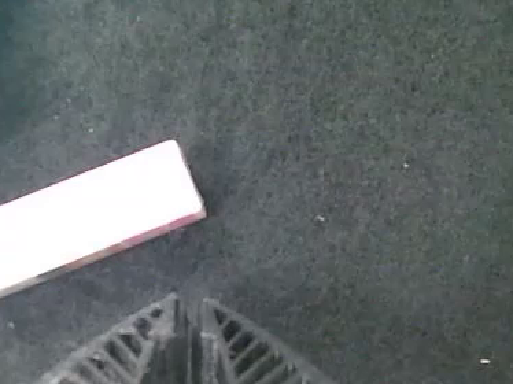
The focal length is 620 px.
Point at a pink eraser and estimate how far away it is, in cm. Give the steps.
Position in the image: (51, 246)
Opposite edges: (37, 190), (67, 268)
Apparent span = √((67 - 37)² + (268 - 190)²) = 84 px
Real span ≈ 2.0 cm
Distance = focal length · real span / apparent span = 620 · 2.0 / 84 = 14.8 cm
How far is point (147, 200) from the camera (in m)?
0.143
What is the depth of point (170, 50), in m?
0.154
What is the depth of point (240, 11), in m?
0.154
